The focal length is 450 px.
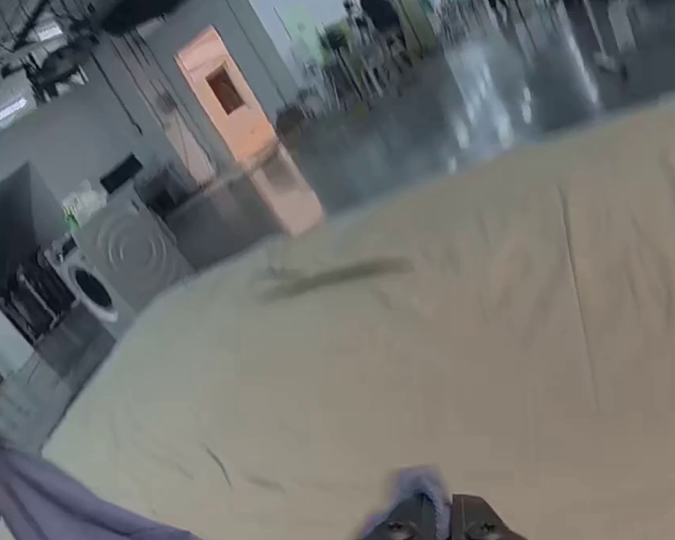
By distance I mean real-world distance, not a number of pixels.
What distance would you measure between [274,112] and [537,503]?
24.730 feet

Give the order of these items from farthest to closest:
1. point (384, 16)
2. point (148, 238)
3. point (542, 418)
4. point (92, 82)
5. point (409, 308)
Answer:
point (92, 82), point (384, 16), point (148, 238), point (409, 308), point (542, 418)

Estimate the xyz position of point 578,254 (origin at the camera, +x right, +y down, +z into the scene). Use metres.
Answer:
(0.286, -0.022, 0.489)

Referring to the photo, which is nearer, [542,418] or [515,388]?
[542,418]

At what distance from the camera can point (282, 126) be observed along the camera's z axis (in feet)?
23.589

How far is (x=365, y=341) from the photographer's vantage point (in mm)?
598

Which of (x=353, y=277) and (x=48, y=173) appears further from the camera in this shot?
(x=48, y=173)

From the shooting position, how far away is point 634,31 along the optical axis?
294.5cm

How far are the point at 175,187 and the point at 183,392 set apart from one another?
24.702 feet

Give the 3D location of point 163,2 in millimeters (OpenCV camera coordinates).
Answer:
(-3016, -4295, 6383)

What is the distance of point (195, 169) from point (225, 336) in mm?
7479

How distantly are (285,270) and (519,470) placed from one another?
0.719 meters

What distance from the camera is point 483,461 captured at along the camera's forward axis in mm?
352

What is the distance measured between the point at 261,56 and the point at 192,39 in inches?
51.90

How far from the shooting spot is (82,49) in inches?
256.33

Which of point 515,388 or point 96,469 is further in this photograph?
point 96,469

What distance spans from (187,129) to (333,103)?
272.6cm

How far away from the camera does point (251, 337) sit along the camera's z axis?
0.807 m

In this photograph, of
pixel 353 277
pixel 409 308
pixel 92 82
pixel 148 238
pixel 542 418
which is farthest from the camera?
pixel 92 82

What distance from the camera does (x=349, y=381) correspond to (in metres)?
0.548

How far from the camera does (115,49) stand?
22.479ft

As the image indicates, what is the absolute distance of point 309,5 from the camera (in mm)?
6414

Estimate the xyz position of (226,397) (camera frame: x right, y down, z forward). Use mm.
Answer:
(-178, 193, 685)
